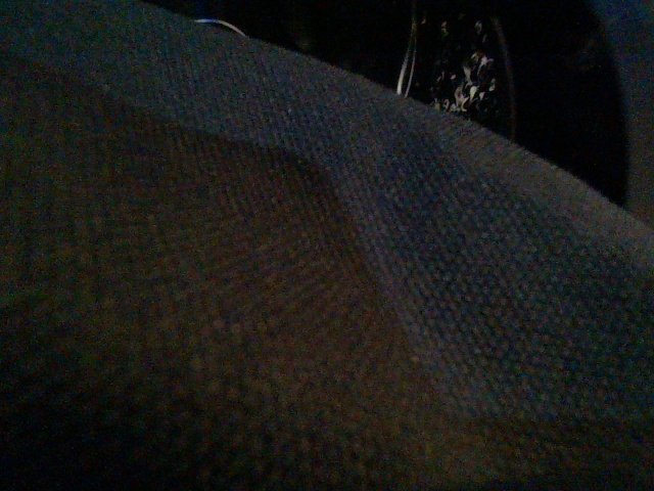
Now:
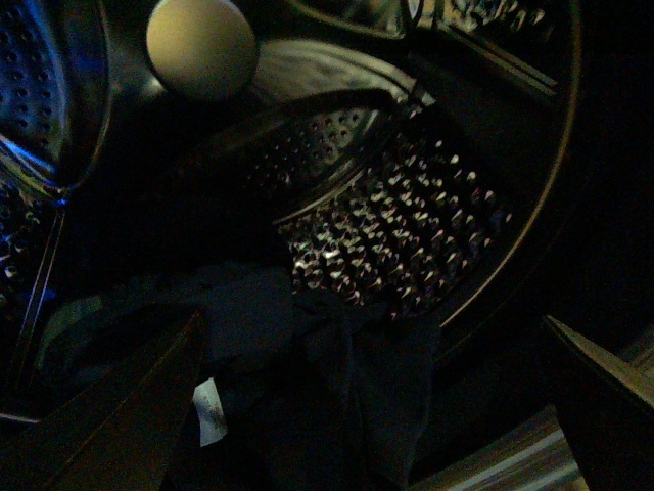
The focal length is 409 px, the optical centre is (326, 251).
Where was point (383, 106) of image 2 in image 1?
hidden
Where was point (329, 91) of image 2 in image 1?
hidden
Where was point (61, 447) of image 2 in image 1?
on the gripper
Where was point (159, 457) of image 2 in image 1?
on the gripper
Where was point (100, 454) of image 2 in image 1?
on the gripper
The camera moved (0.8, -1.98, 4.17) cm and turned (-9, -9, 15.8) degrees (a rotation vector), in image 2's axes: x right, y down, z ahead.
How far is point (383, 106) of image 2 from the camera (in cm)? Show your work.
Match in image 1: hidden, so can't triangulate
Depth by eye: about 55.2 cm
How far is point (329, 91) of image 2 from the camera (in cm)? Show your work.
Match in image 1: hidden, so can't triangulate
Depth by eye: about 51.6 cm
